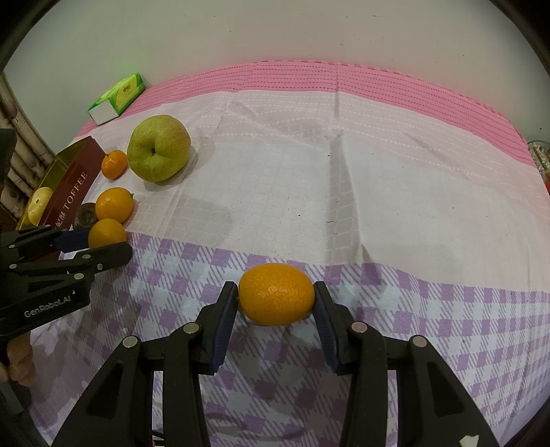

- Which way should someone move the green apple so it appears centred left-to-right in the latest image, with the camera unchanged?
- Right
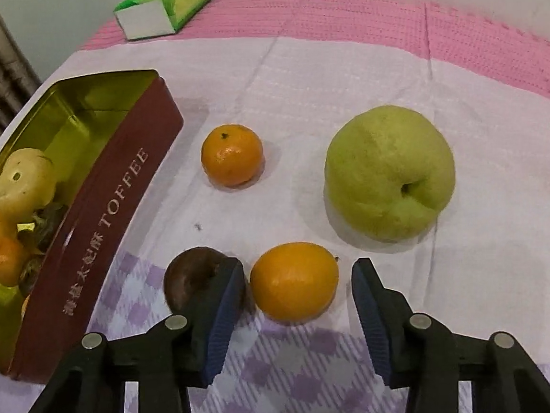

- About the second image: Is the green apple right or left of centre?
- Right
